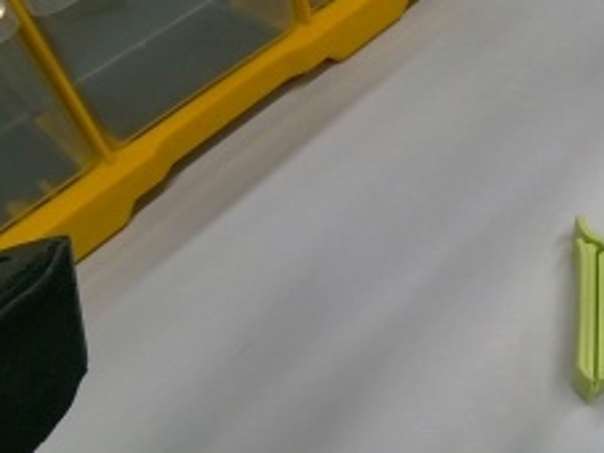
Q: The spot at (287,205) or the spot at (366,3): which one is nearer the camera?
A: Closer: the spot at (287,205)
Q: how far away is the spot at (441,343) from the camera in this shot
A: Estimated at 0.194 m.
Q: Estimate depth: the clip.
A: 0.178 m from the camera.
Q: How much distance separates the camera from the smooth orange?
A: I'd need a view that shows the smooth orange, and this one doesn't.
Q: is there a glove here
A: no
